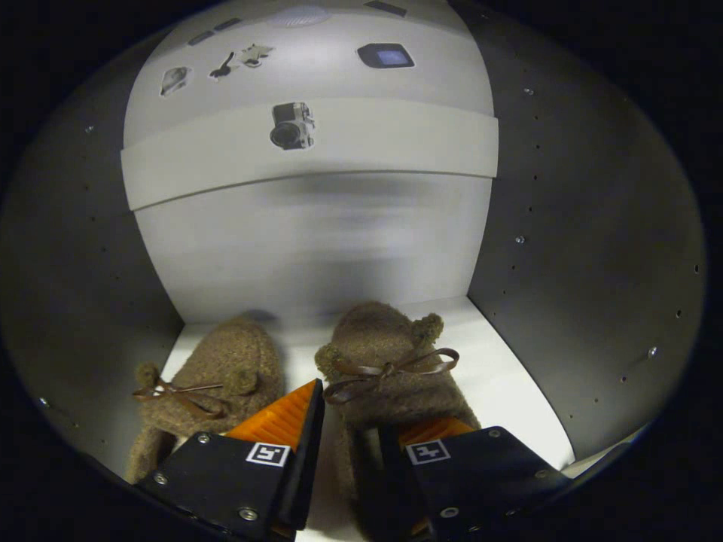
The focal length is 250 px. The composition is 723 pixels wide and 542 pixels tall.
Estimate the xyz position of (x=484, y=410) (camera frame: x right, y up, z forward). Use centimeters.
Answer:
(10.0, -12.4, 14.6)

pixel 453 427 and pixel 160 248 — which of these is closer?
pixel 453 427

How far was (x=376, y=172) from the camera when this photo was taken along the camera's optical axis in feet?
0.58

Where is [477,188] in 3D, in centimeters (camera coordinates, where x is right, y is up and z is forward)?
(10.8, 8.8, 19.9)

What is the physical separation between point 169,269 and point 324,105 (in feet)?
0.71

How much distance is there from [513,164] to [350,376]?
224mm

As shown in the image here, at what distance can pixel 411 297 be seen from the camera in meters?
0.26

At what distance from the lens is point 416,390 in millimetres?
103

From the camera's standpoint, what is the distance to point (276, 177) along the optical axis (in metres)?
0.17

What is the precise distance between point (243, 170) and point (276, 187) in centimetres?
3.1

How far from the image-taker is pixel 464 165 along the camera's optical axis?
0.18m

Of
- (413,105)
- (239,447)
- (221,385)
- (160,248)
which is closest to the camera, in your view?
(239,447)

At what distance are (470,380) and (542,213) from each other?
0.17 metres

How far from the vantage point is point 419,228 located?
21.4cm

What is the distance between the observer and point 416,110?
0.15m

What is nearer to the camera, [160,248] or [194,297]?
[160,248]

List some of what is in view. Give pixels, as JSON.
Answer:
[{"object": "shoe cabinet", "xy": [565, 248]}]

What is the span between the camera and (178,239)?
0.567 feet
